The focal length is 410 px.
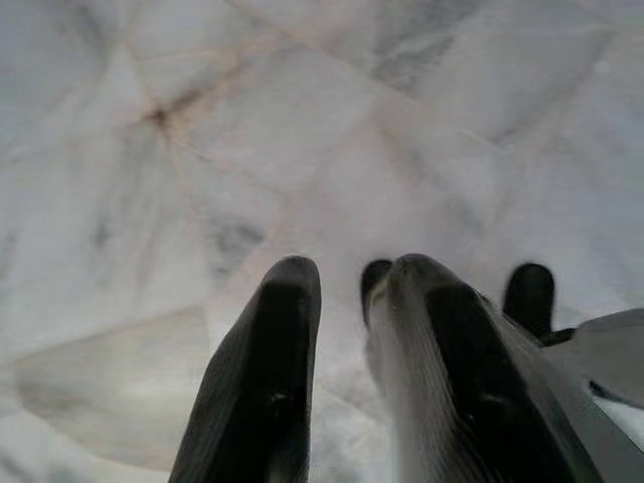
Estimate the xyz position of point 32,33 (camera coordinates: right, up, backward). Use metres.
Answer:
(-0.537, 0.380, -0.742)

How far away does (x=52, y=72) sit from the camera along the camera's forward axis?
2.320 feet

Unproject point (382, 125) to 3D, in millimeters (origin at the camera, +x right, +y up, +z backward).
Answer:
(85, 177, -622)

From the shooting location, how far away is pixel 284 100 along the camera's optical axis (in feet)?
2.063

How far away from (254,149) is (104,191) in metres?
0.252

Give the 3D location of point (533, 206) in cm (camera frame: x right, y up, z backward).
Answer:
(30.8, 5.2, -61.0)

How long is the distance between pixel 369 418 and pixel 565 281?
1.174 ft

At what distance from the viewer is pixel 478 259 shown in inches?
24.24

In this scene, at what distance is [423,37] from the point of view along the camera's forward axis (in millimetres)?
619

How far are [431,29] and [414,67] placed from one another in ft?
0.209

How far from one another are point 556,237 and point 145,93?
2.207 feet

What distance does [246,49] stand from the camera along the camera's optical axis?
0.632 m

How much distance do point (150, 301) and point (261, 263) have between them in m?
0.186

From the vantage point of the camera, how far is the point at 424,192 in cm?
61.9

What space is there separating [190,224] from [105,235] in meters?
0.142

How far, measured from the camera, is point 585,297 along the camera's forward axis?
1.992 feet

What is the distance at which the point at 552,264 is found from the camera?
1.999 ft

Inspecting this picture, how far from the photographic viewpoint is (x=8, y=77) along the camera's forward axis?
737 millimetres
